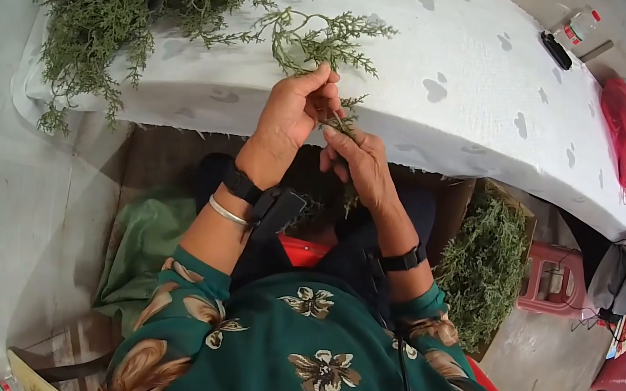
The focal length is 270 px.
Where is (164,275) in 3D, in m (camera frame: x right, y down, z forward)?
(-0.182, 0.096, 0.286)

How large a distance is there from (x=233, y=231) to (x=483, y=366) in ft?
5.735

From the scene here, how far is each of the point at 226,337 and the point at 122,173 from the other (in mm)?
1223

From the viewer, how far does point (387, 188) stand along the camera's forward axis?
306 millimetres

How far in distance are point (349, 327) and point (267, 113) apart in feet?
0.846

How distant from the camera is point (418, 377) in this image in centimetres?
21.7

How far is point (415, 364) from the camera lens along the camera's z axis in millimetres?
241

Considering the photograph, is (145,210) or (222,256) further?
(145,210)

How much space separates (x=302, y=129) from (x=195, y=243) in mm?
186

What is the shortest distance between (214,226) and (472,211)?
0.642 metres

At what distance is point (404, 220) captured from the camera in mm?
318

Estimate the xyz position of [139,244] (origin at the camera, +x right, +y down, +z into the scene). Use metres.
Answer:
(-0.605, 0.162, 0.796)

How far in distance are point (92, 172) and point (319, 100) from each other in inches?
40.02

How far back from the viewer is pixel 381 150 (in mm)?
303

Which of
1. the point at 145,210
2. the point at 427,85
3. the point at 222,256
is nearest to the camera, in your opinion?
the point at 222,256

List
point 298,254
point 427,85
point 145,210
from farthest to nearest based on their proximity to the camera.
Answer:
point 145,210
point 298,254
point 427,85

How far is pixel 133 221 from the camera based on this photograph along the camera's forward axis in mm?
746

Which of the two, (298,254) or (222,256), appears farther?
(298,254)

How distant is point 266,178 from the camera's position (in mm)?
310

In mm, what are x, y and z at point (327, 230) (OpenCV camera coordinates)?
(42, 100, 780)

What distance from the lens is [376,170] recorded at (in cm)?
29.7

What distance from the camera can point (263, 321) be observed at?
256mm

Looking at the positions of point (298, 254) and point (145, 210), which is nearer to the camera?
point (298, 254)
